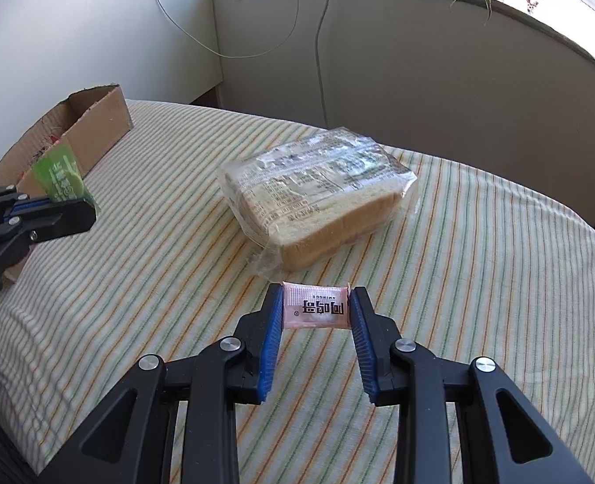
Input: Would the pink packet at (315, 310) be more than 9.5 centimetres from the camera in this shot? Yes or no?
Output: yes
Input: Find the distance between the bagged bread loaf at (317, 207) and the camera.
Output: 14.5 centimetres
Input: Does the striped cloth at (489, 299) sit beyond the 30 centimetres mark from the camera? Yes or no?
Output: no
Input: What's the distance to the cardboard box at (93, 132) from the camera position?
Output: 22.2 centimetres
